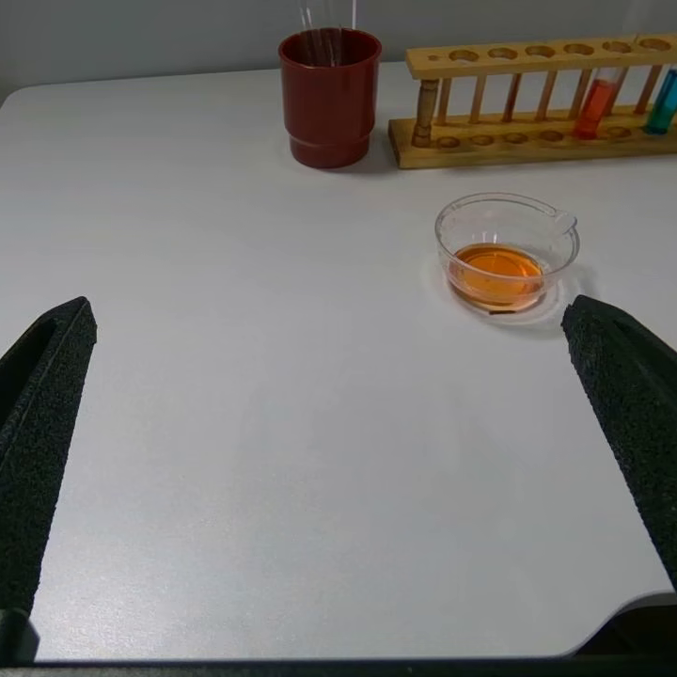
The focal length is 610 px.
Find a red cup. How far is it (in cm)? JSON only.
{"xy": [326, 90], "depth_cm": 45.9}
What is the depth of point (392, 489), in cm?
30.8
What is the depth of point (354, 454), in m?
0.323
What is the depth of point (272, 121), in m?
0.566
